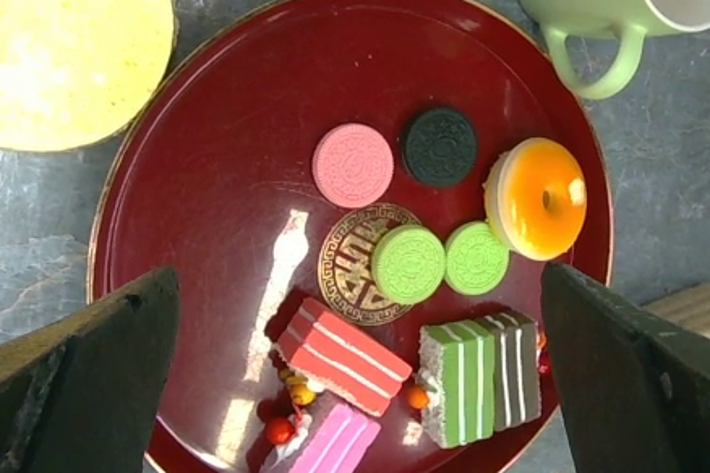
> Rebuilding this photo as paper cutout layers, should the orange iced donut be placed in front of the yellow disc?
No
> From the camera's view, which side of the yellow disc should I push, left or right, to slide it away from the orange iced donut?
Right
> With the photo rotated by one half turn, is the orange iced donut to the right or left of the yellow disc?
Left
> If the orange iced donut and the yellow disc were towed in a line straight toward the camera, would the yellow disc be in front?
Yes
